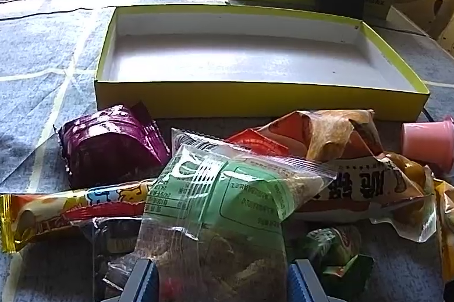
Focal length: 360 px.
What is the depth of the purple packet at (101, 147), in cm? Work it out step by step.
Actual span: about 5.9 cm
Edge pixels: (63, 157), (160, 134)
Span in pixels = sqrt((160 - 63)^2 + (157 - 134)^2) = 100 px
Depth = focal length * actual span / span in pixels = 360 * 5.9 / 100 = 21.2 cm
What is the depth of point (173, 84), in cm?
23.3
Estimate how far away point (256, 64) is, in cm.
32.3
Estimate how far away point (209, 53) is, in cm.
32.8
